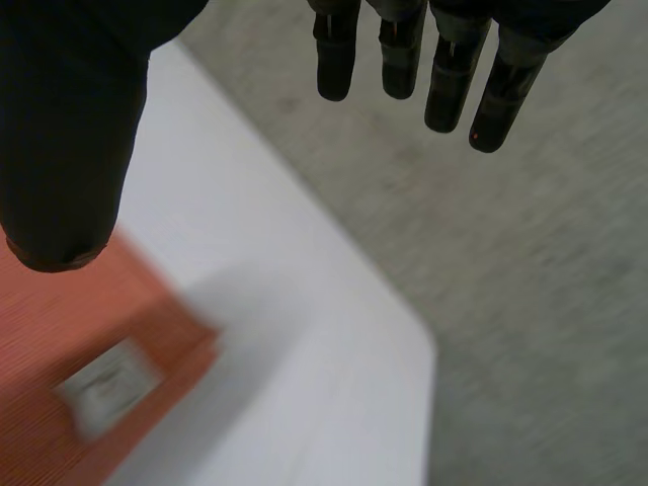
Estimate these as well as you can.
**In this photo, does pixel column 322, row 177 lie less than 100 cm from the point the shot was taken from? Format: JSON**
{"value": true}

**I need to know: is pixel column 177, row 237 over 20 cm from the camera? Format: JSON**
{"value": true}

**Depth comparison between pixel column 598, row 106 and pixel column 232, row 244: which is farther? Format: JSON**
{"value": "pixel column 598, row 106"}

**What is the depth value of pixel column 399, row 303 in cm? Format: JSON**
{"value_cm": 63.6}

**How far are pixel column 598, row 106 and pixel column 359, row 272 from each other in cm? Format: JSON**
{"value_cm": 37.9}

